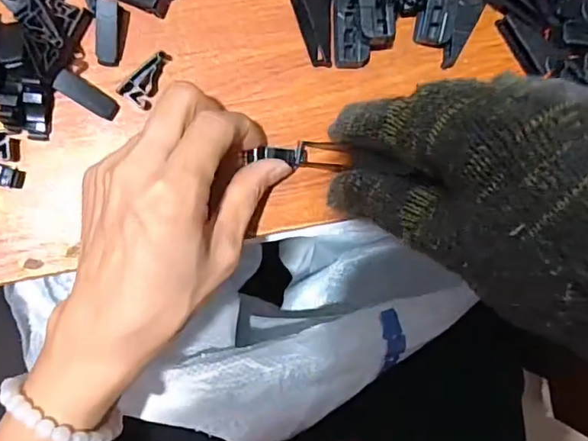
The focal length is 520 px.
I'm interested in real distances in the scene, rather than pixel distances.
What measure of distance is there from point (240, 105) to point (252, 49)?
31 millimetres

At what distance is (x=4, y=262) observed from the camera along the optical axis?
247 millimetres

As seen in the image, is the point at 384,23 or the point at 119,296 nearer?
the point at 119,296

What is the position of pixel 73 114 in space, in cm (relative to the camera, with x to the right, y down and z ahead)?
(-11.1, -5.3, 25.1)

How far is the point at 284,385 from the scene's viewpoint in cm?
30.6

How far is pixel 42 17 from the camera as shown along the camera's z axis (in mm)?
230

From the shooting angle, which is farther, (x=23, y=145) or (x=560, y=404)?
(x=560, y=404)

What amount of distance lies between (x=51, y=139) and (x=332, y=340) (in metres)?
0.195

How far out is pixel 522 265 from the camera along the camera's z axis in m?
0.181

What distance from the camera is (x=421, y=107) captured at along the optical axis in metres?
0.199

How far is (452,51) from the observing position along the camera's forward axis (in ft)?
0.883

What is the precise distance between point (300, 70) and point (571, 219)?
14.9cm

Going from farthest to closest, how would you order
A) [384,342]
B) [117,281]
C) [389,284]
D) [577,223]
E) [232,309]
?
[389,284] → [232,309] → [384,342] → [117,281] → [577,223]

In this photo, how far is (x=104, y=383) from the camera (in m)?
0.215

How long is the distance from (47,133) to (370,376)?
23.2 cm

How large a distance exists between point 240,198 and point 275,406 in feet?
0.442

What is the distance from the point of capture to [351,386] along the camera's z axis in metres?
0.325

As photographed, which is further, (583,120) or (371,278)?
(371,278)

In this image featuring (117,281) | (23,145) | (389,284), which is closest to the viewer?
(117,281)

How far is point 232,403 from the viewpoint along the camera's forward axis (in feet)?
0.983

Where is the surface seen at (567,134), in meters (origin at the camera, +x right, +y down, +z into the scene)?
(0.091, -0.029, 0.180)

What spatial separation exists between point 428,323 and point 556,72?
163 millimetres

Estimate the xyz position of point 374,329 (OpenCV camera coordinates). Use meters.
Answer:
(0.047, 0.066, 0.324)
